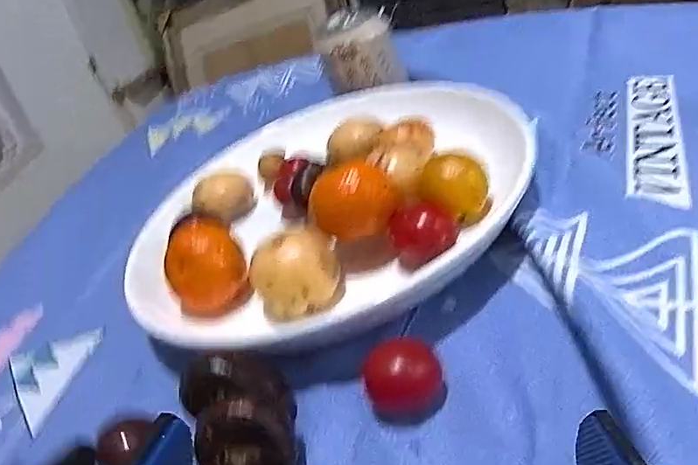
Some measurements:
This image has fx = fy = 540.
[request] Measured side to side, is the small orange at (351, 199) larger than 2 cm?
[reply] Yes
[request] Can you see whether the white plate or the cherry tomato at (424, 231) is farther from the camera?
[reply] white plate
